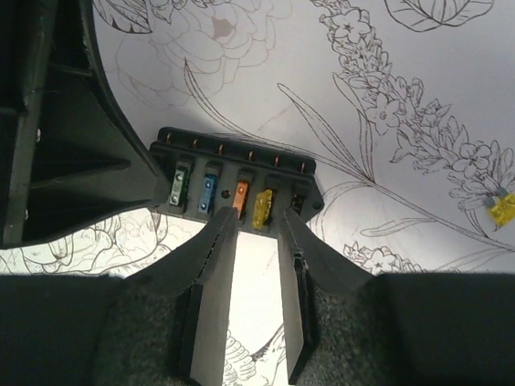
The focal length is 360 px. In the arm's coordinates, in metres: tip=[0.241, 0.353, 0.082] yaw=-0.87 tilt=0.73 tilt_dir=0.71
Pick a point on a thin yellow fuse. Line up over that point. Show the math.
Thin yellow fuse: at (264, 198)
Where the gripper would land: (253, 192)
Gap right in the picture ~ 0.006 m
Gap up in the picture ~ -0.002 m
Picture right, in the arm's axes = (cos(yaw), sin(yaw)) = (cos(-0.87), sin(-0.87)) = (0.645, -0.764)
Picture up, in the arm's axes = (-sin(yaw), cos(yaw)) = (0.764, 0.645)
Move = gap right * picture right + gap up * picture up = 0.006 * (0.645, -0.764) + (-0.002) * (0.764, 0.645) = (0.002, -0.006) m
New position = tip + move = (0.241, 0.353) + (0.002, -0.006) = (0.243, 0.347) m
Distance to move = sqrt(0.002**2 + (-0.006)**2) = 0.006 m
Lined up to begin with (within 0.02 m)? 0.006 < 0.02, so yes
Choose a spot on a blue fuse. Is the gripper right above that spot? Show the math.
Blue fuse: at (205, 204)
Where the gripper would land: (253, 192)
Gap right in the picture ~ -0.027 m
Gap up in the picture ~ -0.007 m
Picture right, in the arm's axes = (cos(yaw), sin(yaw)) = (cos(-0.87), sin(-0.87)) = (0.645, -0.764)
Picture up, in the arm's axes = (-sin(yaw), cos(yaw)) = (0.764, 0.645)
Move = gap right * picture right + gap up * picture up = -0.027 * (0.645, -0.764) + (-0.007) * (0.764, 0.645) = (-0.023, 0.016) m
New position = tip + move = (0.241, 0.353) + (-0.023, 0.016) = (0.218, 0.369) m
Distance to move = sqrt((-0.023)**2 + 0.016**2) = 0.028 m
Lined up (within 0.02 m)? 0.028 >= 0.02, so no
